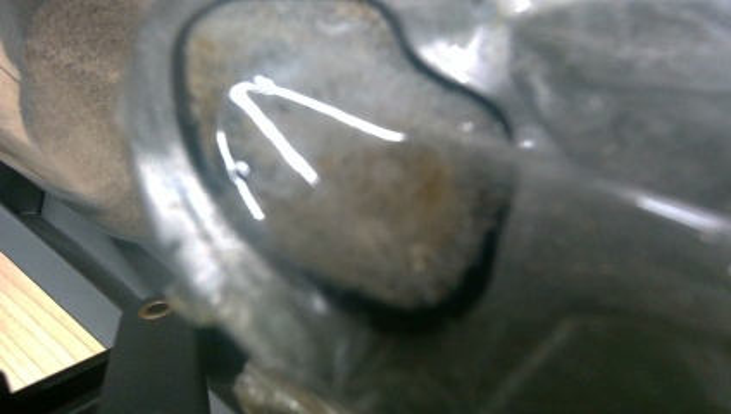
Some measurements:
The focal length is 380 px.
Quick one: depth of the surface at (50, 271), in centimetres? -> 11.8 cm
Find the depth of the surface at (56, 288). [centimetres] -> 11.7 cm
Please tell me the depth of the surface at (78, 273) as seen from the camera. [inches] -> 3.9 in
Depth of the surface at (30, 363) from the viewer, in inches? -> 8.8 in
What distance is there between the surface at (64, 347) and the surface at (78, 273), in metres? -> 0.179 m
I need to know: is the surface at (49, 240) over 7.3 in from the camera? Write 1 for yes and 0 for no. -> 0
